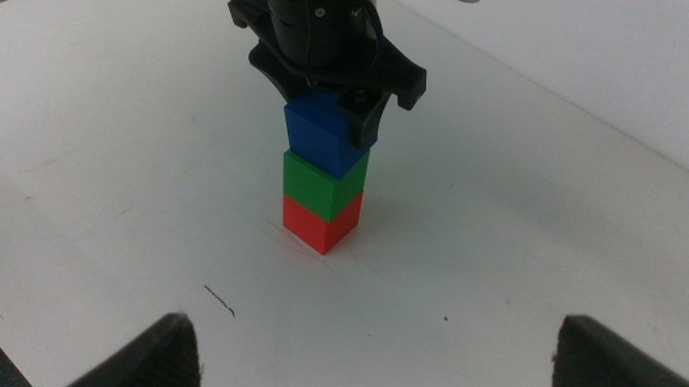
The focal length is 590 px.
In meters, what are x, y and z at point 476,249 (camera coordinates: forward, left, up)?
(0.548, -0.122, -0.052)

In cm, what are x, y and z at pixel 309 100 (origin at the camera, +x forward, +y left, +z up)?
(41.5, 2.5, 6.6)

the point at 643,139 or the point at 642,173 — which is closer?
the point at 642,173

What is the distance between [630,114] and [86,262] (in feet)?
1.920

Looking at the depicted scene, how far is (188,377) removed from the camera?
110mm

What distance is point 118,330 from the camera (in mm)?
467

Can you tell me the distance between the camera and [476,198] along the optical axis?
58.4 cm

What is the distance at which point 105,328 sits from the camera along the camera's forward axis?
466mm

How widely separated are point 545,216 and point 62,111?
0.491 m

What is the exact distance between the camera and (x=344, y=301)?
50.1 centimetres

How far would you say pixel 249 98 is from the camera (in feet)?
2.078

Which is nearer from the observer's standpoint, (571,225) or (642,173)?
(571,225)

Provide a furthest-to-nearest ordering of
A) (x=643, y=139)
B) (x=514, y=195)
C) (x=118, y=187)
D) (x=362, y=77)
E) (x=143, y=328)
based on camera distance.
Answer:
(x=643, y=139) > (x=514, y=195) > (x=118, y=187) > (x=143, y=328) > (x=362, y=77)

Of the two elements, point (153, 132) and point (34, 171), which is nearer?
point (34, 171)

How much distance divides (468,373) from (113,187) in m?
0.354

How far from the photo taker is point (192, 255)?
513 mm

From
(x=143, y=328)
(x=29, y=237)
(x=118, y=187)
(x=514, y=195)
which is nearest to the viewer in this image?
(x=143, y=328)

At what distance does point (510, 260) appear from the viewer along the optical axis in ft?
1.784

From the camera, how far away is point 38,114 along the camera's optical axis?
59.2 cm

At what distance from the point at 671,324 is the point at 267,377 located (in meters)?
0.354

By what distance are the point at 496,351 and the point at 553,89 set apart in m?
0.366

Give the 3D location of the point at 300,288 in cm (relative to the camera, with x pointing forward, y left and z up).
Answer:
(50.5, 3.8, -8.1)

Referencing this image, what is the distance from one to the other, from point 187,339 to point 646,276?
0.541 meters
